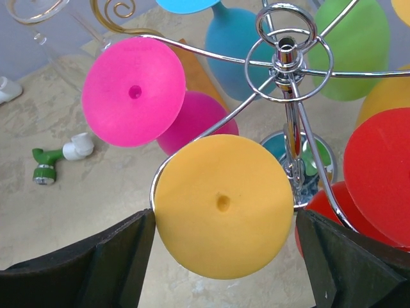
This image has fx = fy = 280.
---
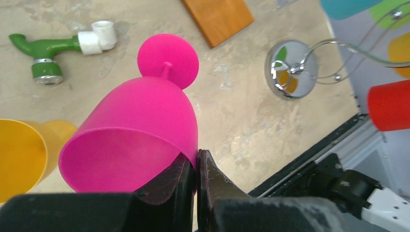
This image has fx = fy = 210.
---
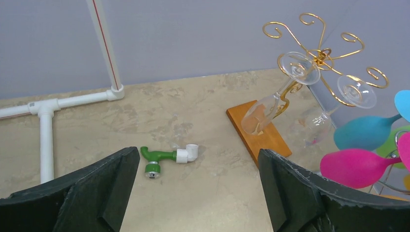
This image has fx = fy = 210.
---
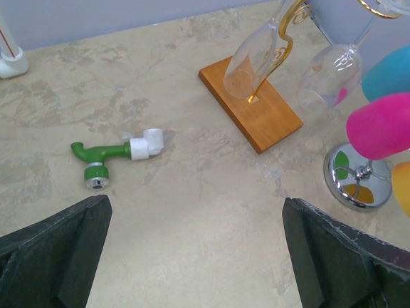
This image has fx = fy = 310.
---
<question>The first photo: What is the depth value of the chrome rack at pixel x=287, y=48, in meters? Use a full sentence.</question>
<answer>The chrome rack at pixel x=287, y=48 sits 0.165 metres from the camera.</answer>
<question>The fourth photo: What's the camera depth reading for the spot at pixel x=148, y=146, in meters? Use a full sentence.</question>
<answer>From where the picture was taken, the spot at pixel x=148, y=146 is about 0.521 metres away.</answer>
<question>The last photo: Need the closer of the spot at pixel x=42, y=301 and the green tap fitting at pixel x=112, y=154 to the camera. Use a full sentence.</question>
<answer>Comparing how far the spot at pixel x=42, y=301 and the green tap fitting at pixel x=112, y=154 are from the camera, the nearer is the spot at pixel x=42, y=301.</answer>
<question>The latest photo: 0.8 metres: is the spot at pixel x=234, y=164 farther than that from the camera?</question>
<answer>no</answer>
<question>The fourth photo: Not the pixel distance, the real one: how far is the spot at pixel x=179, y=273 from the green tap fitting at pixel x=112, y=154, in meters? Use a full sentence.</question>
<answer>The estimated distance from the green tap fitting at pixel x=112, y=154 to the spot at pixel x=179, y=273 is 0.223 metres.</answer>
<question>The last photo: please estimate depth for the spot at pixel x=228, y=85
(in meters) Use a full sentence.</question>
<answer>In camera coordinates, the spot at pixel x=228, y=85 has a depth of 0.564 metres.</answer>
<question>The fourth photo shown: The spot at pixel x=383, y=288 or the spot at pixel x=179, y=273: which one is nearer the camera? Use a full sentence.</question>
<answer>Depth-wise, of the spot at pixel x=383, y=288 and the spot at pixel x=179, y=273, the nearer is the spot at pixel x=383, y=288.</answer>
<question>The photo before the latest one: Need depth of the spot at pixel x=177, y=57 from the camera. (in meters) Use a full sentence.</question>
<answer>The spot at pixel x=177, y=57 sits 0.657 metres from the camera.</answer>
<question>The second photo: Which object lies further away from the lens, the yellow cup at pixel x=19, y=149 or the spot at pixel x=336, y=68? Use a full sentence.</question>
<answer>As for the yellow cup at pixel x=19, y=149 and the spot at pixel x=336, y=68, the farther away is the spot at pixel x=336, y=68.</answer>
